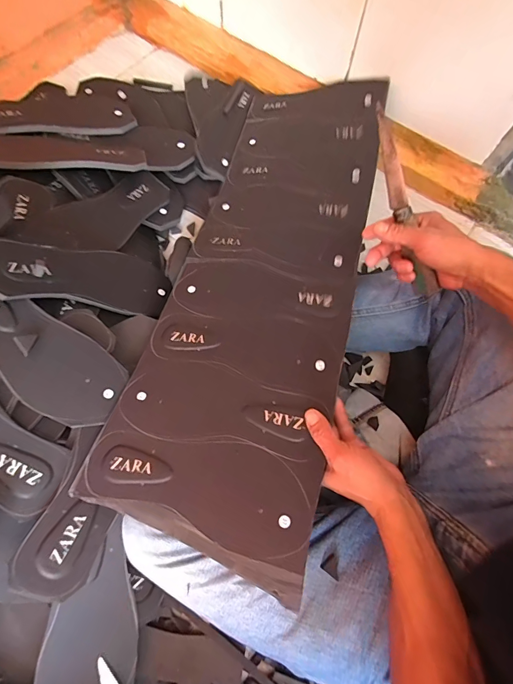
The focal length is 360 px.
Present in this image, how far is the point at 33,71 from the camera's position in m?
0.746

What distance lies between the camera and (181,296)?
51.0 cm

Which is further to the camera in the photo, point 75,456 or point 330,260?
point 330,260

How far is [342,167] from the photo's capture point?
0.581 metres

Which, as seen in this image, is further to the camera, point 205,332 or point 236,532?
point 205,332

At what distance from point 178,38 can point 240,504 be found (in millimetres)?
953

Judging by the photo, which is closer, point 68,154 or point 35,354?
point 35,354

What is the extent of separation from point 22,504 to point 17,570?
0.061m

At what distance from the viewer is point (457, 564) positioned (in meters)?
0.350

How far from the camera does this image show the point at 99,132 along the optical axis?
634 millimetres

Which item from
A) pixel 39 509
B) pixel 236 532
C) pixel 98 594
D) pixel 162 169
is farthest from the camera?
pixel 162 169

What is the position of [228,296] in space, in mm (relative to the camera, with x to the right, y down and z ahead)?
(-40, -63, 503)

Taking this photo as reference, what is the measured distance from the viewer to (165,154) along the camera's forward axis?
0.659 metres

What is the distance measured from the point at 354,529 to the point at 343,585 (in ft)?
0.182

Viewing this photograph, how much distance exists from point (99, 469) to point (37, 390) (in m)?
0.114

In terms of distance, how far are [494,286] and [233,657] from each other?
531mm

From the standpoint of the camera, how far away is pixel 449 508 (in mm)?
398

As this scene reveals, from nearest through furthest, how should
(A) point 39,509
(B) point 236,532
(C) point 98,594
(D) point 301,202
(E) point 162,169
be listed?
(B) point 236,532, (A) point 39,509, (C) point 98,594, (D) point 301,202, (E) point 162,169

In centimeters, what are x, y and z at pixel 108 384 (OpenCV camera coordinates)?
(-18.3, 5.3, 44.3)

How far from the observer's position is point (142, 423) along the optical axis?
0.417 m

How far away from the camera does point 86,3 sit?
77.8 cm

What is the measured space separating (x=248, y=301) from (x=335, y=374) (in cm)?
16.0

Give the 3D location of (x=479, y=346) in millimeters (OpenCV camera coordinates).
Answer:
(277, 6, 443)
